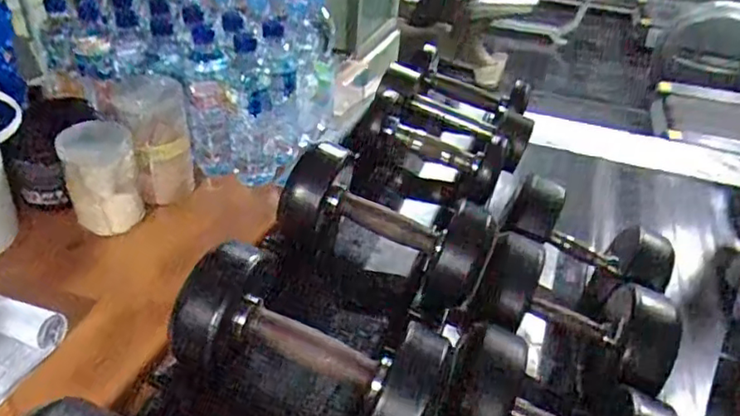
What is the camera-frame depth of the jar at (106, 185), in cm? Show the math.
Edges: (87, 121), (116, 235)
Actual span across the view ≈ 16.2 cm
Span in the image = sqrt((116 - 87)^2 + (235 - 121)^2) = 118 px
Focal length ≈ 610 px
Depth = focal length * actual span / span in the image = 610 * 16.2 / 118 = 83.7 cm
